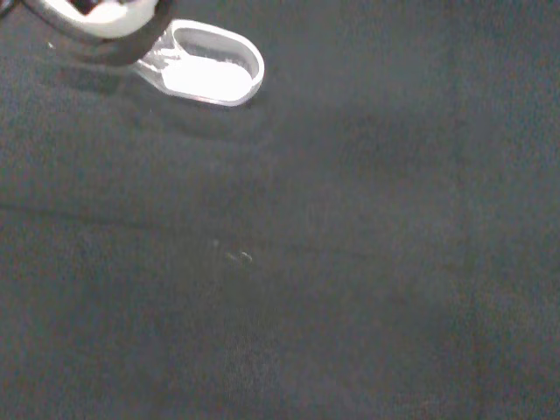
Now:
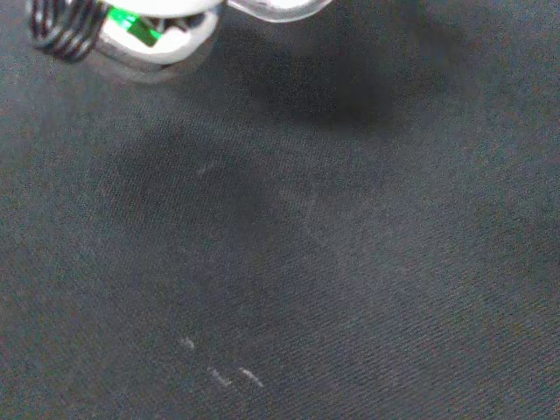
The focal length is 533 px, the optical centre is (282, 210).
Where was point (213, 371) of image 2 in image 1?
[229, 254]
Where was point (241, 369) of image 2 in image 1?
[242, 253]
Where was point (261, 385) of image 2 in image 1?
[251, 259]
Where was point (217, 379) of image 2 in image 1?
[231, 257]
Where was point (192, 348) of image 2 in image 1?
[217, 245]
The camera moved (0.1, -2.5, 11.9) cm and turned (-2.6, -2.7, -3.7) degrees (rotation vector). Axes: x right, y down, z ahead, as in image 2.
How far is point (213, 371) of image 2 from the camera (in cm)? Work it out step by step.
In image 1: (229, 254)
Lens distortion: small
With the camera's turn undone = (229, 254) rotated by (2.6, 2.7, 3.7) degrees = (252, 227)
Disparity in y = 227 - 371 = -144 px
Pixels from centre = 227 - 210 = 17 px
Depth = (focal length · move down - pixels from centre · move ahead) / disparity = (533 · (-2.5) - 17 · 11.9) / (-144) = (-1332.5 - 202.3) / (-144) = -1534.8 / (-144) = 10.7 cm
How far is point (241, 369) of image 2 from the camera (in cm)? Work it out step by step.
In image 1: (242, 253)
Lens distortion: small
With the camera's turn undone = (242, 253) rotated by (2.6, 2.7, 3.7) degrees = (265, 227)
Disparity in y = 227 - 369 = -142 px
Pixels from centre = 227 - 210 = 17 px
Depth = (focal length · move down - pixels from centre · move ahead) / disparity = (533 · (-2.5) - 17 · 11.9) / (-142) = (-1332.5 - 202.3) / (-142) = -1534.8 / (-142) = 10.8 cm
